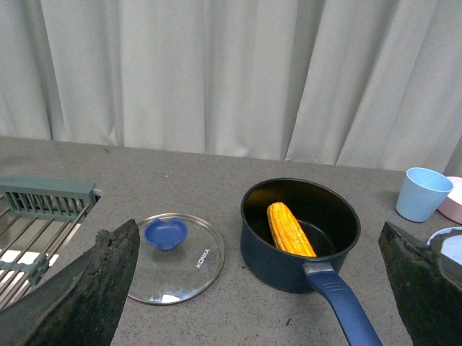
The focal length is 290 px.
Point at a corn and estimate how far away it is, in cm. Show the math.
Location: (289, 237)
Edge pixels: (274, 241), (300, 226)
Apparent size = √((300 − 274)² + (241 − 226)²) = 30 px
Actual size ≈ 4.4 cm
Depth = focal length × actual size ÷ apparent size = 290 × 4.4 ÷ 30 = 42.5 cm
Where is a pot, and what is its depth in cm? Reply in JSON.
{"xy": [328, 219], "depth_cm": 48.2}
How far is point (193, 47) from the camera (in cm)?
57.9
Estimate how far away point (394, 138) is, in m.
0.676
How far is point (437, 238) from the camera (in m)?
0.503
